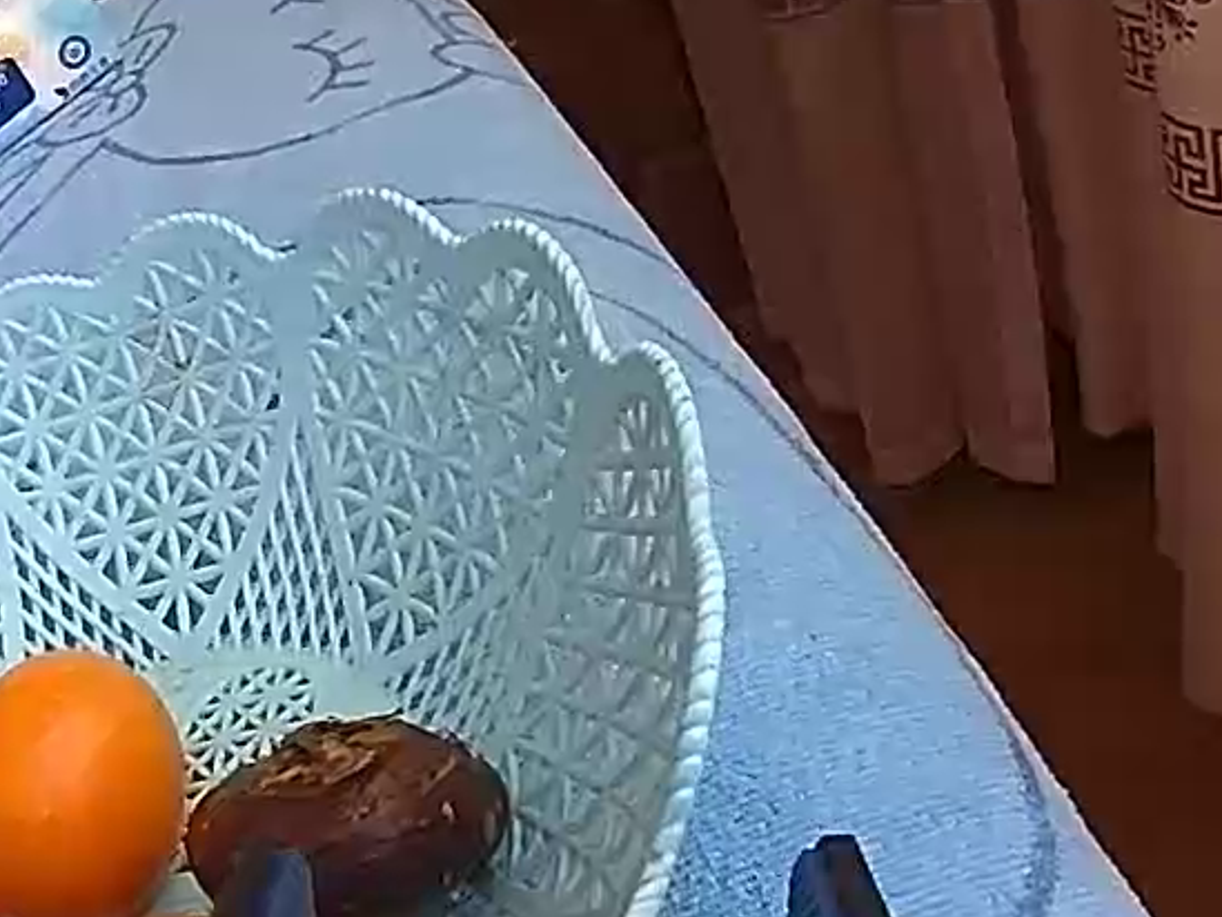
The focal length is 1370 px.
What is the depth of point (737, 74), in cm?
103.1
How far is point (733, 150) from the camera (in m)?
1.104
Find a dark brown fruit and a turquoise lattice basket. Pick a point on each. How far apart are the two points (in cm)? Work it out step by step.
Dark brown fruit: at (386, 806), depth ≈ 16.4 cm
Turquoise lattice basket: at (372, 466), depth ≈ 23.1 cm
Offset across the image ≈ 4.6 cm
Depth offset = 23.1 − 16.4 = 6.7 cm
Straight-line distance = √(offset across the image² + depth offset²) = √(4.6² + 6.7²) = 8.1 cm
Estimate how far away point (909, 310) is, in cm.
102.9
